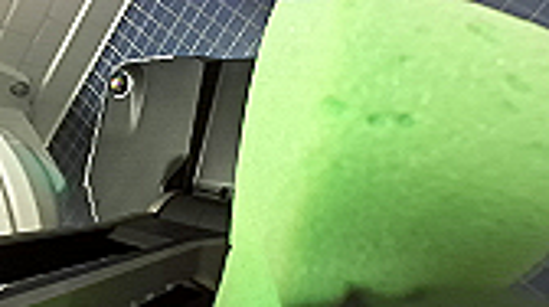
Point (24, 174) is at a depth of 497 millimetres.
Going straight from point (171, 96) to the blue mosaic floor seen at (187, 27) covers 425 millimetres.
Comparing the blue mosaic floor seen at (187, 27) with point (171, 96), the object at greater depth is the blue mosaic floor seen at (187, 27).
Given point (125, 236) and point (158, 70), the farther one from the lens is point (158, 70).
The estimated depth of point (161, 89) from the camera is 530 millimetres.
